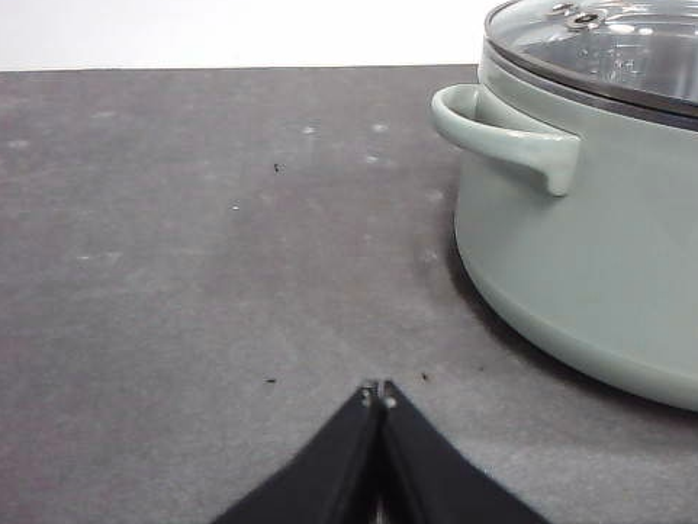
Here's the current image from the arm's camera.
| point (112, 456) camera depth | 26.9 centimeters |
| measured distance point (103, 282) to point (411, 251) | 17.8 centimeters |
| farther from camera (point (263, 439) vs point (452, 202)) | Point (452, 202) |
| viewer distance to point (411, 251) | 40.4 centimeters |
